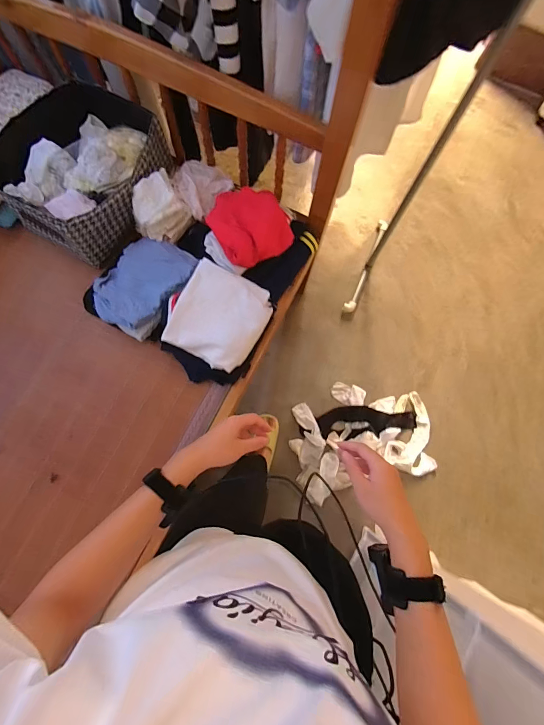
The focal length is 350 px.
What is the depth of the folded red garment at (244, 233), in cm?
89.0
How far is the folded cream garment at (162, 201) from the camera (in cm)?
92.1
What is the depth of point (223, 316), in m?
0.802
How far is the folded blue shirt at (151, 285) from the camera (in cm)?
90.6
